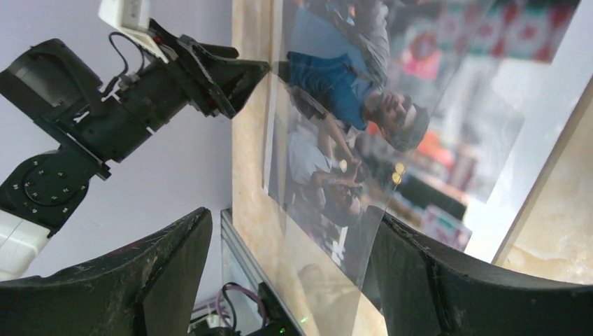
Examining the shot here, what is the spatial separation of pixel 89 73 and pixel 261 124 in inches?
8.27

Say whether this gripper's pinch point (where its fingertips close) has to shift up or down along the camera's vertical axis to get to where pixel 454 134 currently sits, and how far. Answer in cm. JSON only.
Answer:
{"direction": "up", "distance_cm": 4.3}

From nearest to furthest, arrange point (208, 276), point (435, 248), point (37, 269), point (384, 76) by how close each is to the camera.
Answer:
1. point (435, 248)
2. point (384, 76)
3. point (37, 269)
4. point (208, 276)

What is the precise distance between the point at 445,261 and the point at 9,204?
0.349 meters

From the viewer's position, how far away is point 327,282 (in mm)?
359

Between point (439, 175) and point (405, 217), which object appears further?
point (405, 217)

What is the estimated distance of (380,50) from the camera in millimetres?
229

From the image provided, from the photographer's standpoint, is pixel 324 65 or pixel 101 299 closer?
pixel 101 299

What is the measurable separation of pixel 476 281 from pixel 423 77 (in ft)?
0.560

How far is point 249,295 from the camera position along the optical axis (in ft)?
1.869

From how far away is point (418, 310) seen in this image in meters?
0.087

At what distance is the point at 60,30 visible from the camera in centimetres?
40.5

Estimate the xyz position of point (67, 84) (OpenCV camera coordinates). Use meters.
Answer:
(-0.216, -0.081, 0.282)

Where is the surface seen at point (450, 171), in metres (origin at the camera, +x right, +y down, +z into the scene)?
(0.101, 0.001, 0.198)

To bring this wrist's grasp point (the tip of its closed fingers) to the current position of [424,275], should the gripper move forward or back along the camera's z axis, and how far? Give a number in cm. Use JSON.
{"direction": "back", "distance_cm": 6.6}

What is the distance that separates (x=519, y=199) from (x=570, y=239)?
2.8cm

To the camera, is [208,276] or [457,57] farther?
[208,276]

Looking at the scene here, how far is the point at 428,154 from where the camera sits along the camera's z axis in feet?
0.688

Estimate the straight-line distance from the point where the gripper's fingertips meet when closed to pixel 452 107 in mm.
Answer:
125

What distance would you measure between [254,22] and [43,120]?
0.857 ft

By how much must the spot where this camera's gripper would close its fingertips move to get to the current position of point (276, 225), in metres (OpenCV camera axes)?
(-0.026, 0.061, 0.302)

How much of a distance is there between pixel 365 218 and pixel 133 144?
9.91 inches

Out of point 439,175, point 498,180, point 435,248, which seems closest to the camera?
point 435,248

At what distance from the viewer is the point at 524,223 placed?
166mm

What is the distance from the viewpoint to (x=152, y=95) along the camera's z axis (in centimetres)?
31.1

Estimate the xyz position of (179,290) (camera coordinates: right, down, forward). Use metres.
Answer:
(-0.041, 0.042, 0.105)

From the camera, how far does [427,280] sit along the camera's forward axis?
8.1cm
